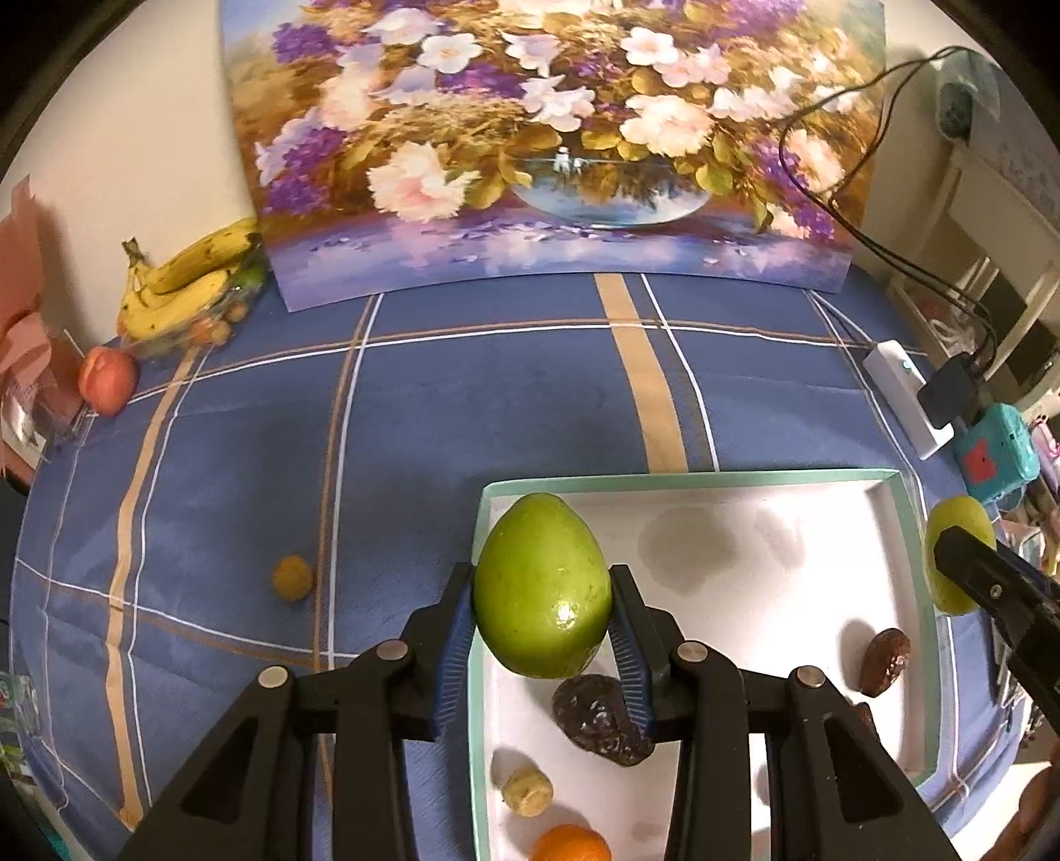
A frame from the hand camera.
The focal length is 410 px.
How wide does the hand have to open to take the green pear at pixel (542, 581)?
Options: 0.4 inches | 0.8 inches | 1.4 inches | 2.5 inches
1.4 inches
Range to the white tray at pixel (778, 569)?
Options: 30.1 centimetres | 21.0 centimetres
21.0 centimetres
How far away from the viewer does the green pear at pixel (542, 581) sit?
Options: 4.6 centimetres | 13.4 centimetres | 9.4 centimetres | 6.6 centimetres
9.4 centimetres
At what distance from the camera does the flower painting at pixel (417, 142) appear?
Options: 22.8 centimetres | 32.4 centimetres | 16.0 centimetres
22.8 centimetres
